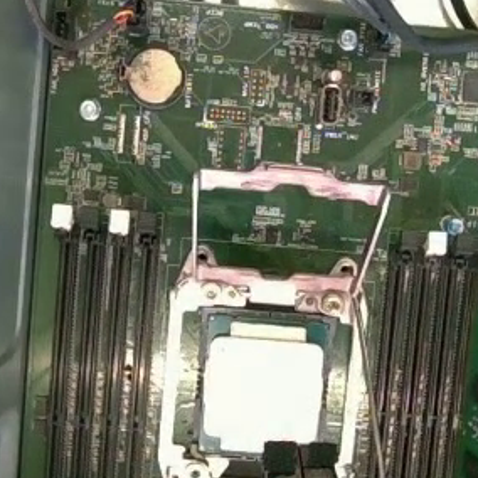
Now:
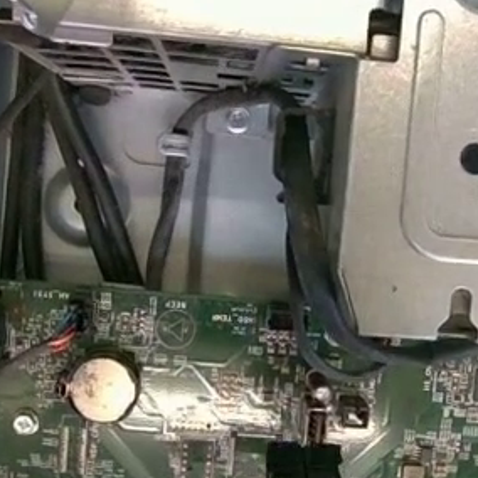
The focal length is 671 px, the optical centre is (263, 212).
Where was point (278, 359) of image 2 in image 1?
[299, 60]
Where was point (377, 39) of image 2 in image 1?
out of view
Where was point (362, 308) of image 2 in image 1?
out of view
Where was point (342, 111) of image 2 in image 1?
out of view
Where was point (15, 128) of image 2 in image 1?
out of view
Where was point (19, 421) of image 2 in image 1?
[84, 109]
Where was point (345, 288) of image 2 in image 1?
out of view
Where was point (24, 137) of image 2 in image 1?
out of view
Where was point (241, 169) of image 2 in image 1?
out of view
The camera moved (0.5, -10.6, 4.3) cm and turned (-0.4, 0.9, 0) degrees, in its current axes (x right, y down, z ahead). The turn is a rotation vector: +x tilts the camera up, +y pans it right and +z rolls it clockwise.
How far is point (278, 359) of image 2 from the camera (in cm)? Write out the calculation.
Same point in image 1: (299, 60)
Lens distortion: small
Corrected for the turn = (299, 60) rotated by (0.4, -0.9, 0) degrees = (288, 55)
Shift in y = 55 - 359 = -304 px
Pixels from centre = 55 - 212 = -157 px
Depth = (focal length · move down - pixels from centre · move ahead) / shift = (671 · (-10.6) - (-157) · 4.3) / (-304) = (-7112.6 - (-675.1)) / (-304) = -6437.5 / (-304) = 21.2 cm
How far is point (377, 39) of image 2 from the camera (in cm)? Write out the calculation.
Same point in image 1: out of view, so can't triangulate
Depth by eye ≈ 12.9 cm
